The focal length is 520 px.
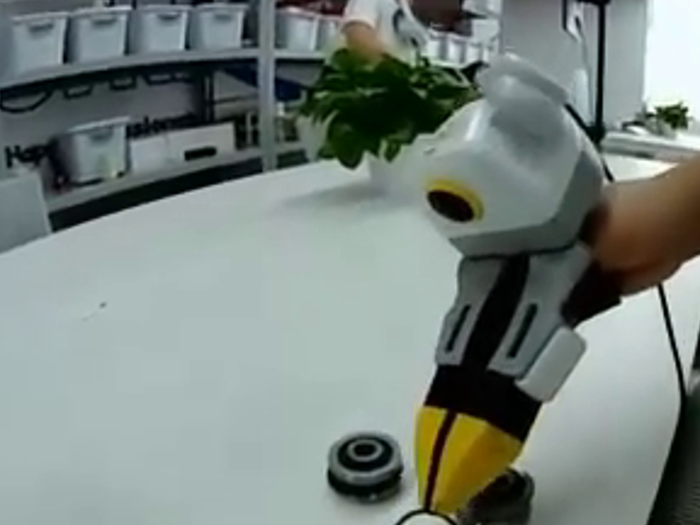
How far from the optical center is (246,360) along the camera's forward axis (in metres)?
0.431

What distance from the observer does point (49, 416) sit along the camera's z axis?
0.371 metres

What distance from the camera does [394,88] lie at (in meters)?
0.937

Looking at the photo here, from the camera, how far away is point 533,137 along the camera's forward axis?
203 millimetres

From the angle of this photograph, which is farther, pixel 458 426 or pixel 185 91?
pixel 185 91

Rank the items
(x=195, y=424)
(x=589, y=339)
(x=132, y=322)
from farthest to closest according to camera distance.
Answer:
(x=132, y=322) → (x=589, y=339) → (x=195, y=424)

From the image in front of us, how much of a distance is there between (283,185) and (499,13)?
167.13 inches

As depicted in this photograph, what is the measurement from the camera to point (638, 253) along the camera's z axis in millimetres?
227

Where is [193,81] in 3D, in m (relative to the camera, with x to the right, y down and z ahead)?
(-0.998, -1.094, 2.916)

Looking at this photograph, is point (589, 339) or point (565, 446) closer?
point (565, 446)

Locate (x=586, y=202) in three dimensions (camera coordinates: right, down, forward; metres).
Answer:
(0.104, -0.029, 0.212)

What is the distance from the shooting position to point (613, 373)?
35.2 cm

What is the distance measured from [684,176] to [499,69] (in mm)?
124

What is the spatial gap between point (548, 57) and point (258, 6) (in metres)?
3.816

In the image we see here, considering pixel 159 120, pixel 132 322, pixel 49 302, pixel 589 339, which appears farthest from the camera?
pixel 159 120

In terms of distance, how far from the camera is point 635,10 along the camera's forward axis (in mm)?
4484

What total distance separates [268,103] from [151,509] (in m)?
2.622

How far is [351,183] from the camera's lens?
1.232 meters

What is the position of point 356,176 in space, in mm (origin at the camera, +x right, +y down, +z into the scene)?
(10, -220, 1316)

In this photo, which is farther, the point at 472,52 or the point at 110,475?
the point at 472,52

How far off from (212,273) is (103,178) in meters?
1.915

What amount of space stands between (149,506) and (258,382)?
144 mm

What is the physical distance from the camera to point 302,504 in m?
0.263
